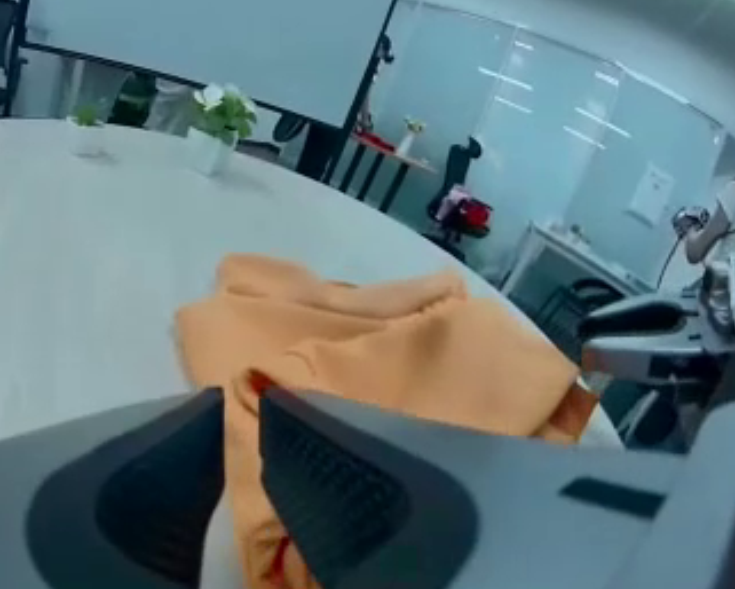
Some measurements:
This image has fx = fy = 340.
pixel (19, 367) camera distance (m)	0.124
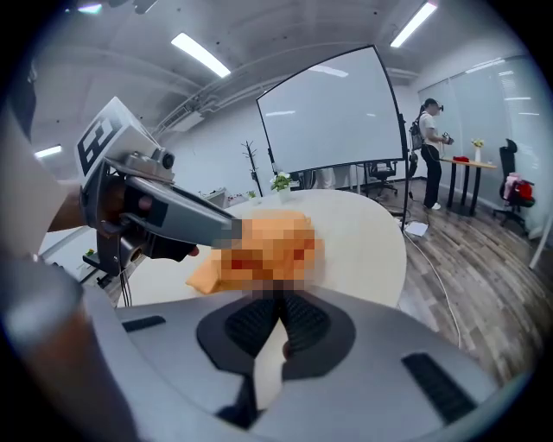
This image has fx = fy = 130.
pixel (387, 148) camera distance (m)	0.712
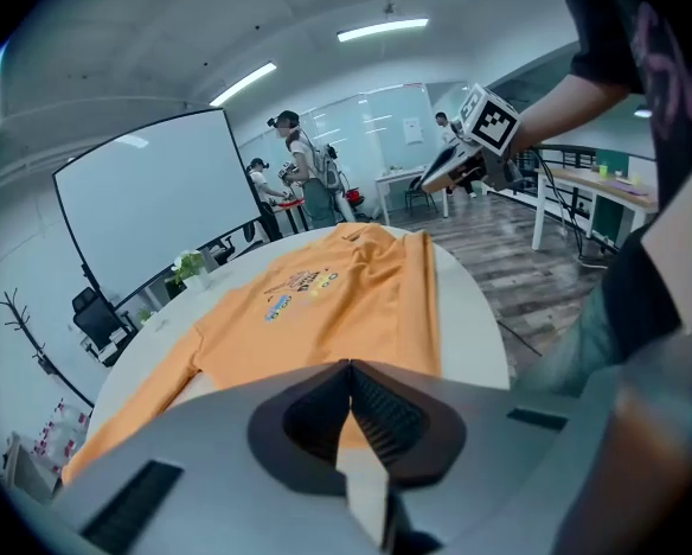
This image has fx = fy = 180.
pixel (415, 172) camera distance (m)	2.127
